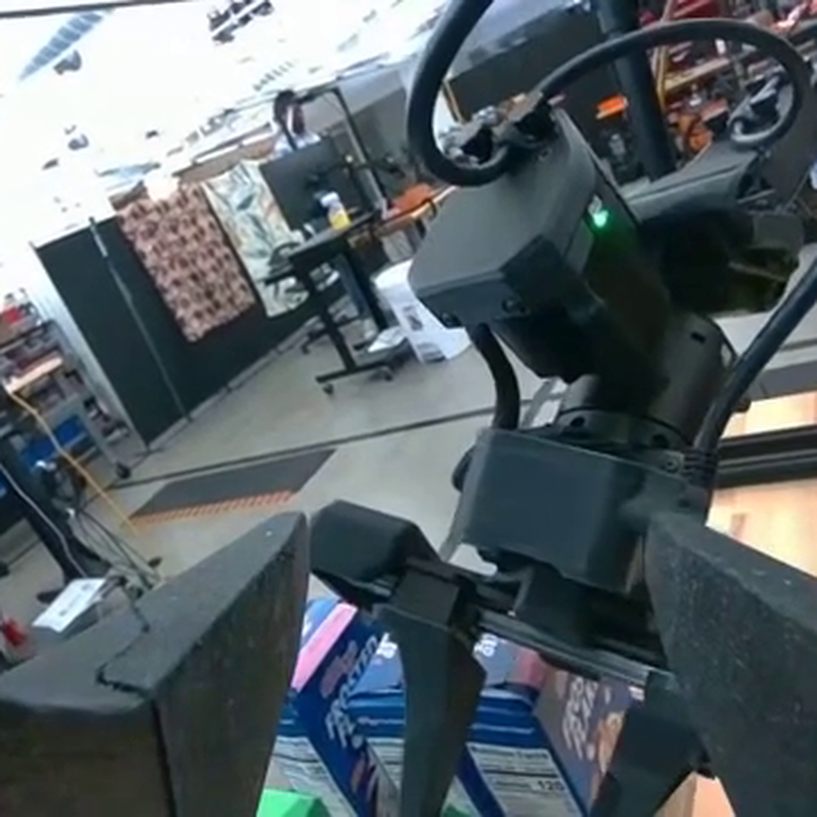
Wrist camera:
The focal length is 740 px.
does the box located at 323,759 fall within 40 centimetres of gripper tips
yes
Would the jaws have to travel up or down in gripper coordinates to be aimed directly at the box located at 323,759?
down
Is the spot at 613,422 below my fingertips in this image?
no
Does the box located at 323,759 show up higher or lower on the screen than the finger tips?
lower
